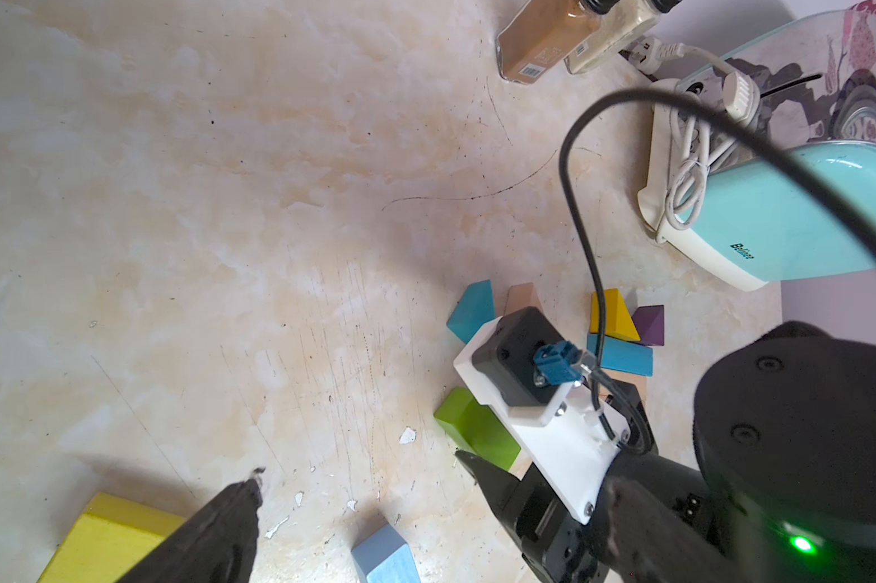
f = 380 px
### Is the yellow rectangular wooden brick at pixel (119,529) still farther away than 30 mm along the line the tool tip is pointing?
yes

### From the wrist camera view, is the yellow rectangular wooden brick at pixel (119,529) on the gripper's left side?
yes

